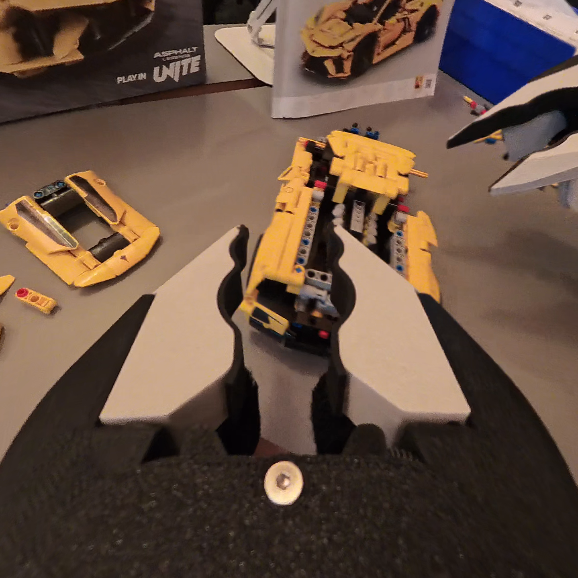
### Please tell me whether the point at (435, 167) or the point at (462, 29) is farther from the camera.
the point at (462, 29)

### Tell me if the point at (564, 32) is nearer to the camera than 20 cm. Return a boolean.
false

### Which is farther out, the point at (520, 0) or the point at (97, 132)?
the point at (520, 0)

